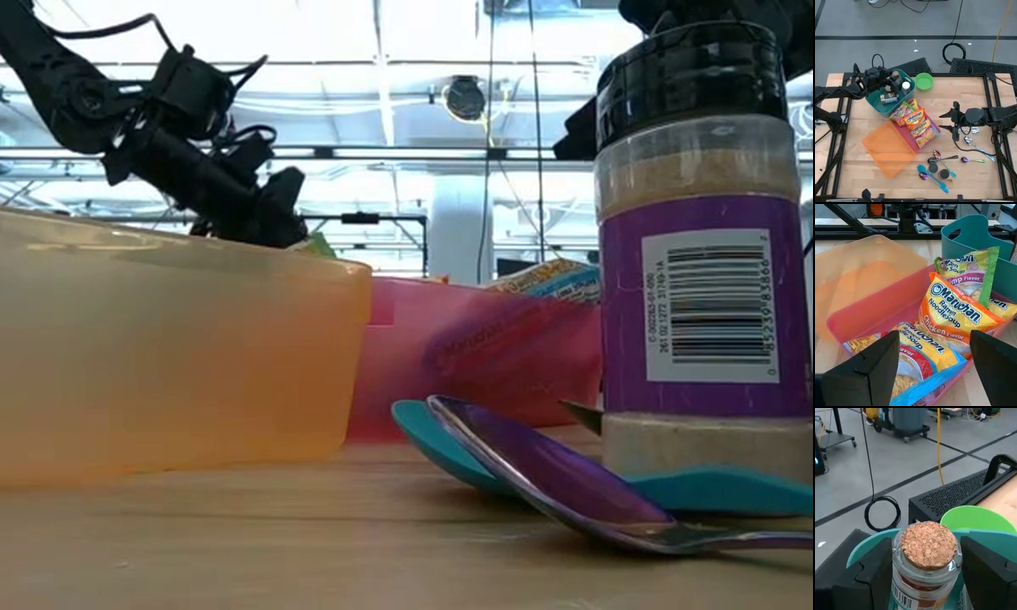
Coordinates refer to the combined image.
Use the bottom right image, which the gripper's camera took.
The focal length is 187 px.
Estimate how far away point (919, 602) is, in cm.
9.9
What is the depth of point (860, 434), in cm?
316.0
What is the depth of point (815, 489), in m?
1.91
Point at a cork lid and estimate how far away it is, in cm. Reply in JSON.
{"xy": [929, 542], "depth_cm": 9.6}
